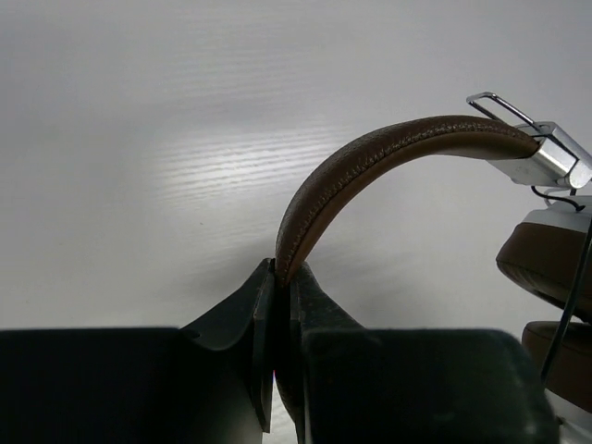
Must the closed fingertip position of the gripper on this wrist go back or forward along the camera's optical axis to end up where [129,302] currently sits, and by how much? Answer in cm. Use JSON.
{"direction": "forward", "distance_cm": 6.6}

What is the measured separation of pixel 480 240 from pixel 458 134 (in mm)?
226

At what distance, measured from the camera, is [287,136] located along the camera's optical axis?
0.867 feet

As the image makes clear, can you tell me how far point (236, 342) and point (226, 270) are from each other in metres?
0.179

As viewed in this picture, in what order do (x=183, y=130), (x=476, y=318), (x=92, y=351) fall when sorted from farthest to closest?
(x=476, y=318)
(x=183, y=130)
(x=92, y=351)

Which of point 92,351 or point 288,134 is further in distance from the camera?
point 288,134

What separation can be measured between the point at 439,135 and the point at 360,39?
215 millimetres

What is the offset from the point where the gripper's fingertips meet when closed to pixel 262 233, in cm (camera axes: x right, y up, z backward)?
(-1.9, 1.2, -10.0)

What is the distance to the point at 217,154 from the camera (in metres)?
0.245

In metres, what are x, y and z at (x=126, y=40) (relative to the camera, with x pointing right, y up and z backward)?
(-0.112, 0.121, -0.232)

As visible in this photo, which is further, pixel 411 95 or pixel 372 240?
pixel 411 95

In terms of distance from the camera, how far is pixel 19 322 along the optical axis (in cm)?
19.6

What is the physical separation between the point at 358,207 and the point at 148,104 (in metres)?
0.164

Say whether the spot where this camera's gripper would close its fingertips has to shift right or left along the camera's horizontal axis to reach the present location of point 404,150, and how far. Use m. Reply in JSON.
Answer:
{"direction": "right", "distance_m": 0.041}

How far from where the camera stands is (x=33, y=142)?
0.680 feet

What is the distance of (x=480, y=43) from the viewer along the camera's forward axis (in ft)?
1.139

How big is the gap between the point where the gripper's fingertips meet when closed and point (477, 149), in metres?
0.086

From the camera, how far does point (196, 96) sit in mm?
244

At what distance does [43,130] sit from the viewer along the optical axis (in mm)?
210

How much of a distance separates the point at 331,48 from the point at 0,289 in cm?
27.4

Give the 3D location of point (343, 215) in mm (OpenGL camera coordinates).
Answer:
(34, 9, -273)

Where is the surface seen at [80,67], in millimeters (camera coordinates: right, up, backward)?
(-135, 99, -220)

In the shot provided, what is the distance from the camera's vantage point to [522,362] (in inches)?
1.35

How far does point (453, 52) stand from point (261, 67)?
191 mm

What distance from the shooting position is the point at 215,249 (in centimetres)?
23.7

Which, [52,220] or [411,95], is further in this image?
[411,95]

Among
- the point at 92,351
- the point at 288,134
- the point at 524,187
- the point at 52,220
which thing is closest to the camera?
the point at 92,351
